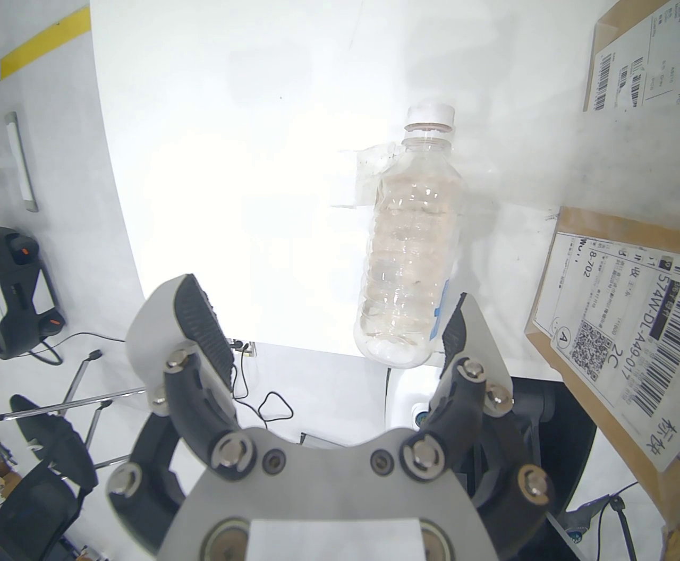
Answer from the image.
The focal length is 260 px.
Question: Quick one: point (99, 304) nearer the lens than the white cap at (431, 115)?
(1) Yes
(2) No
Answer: 2

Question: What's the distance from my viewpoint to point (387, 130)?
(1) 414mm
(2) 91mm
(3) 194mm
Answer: 3

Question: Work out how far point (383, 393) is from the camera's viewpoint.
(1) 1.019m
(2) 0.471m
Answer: 1

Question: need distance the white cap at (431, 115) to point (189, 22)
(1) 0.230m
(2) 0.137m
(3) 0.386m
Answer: 1

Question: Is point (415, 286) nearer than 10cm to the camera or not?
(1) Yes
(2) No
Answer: 2

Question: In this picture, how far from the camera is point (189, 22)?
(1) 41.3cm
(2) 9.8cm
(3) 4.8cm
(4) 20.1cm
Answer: 4

